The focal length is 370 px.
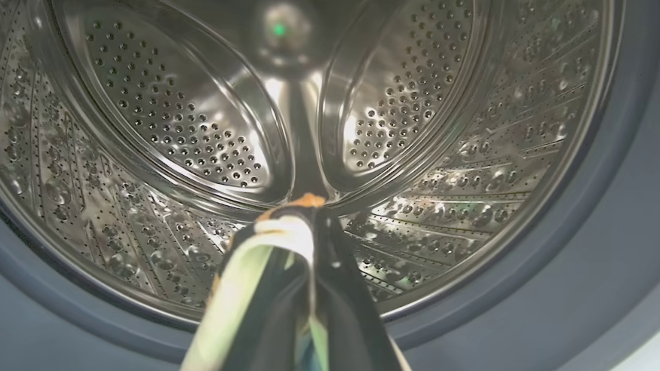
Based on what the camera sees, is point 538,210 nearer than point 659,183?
No

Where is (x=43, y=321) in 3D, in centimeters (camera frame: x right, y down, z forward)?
(-13.5, 6.5, 16.9)

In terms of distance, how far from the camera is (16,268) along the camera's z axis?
17.5 centimetres

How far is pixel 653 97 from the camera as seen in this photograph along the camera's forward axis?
0.15 m

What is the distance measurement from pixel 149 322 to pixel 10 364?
7.7cm

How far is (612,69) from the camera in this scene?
167 mm

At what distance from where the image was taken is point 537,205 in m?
0.21

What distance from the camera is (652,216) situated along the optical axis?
0.15 metres

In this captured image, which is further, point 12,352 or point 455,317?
point 455,317

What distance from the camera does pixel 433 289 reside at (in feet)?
0.79

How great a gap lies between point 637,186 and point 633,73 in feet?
0.16

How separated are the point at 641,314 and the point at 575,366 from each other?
34 millimetres

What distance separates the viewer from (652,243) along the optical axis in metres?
0.14

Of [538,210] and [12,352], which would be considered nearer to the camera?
[12,352]

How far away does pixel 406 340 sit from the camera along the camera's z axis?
21.9 cm

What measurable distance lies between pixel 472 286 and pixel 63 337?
0.22 m

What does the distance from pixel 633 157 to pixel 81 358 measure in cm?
26.6

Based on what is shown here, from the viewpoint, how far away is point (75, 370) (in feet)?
0.54

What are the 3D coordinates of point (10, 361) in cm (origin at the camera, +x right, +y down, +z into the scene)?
(-12.9, 7.2, 14.3)

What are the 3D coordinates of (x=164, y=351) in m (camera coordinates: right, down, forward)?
(-0.092, 0.092, 0.204)
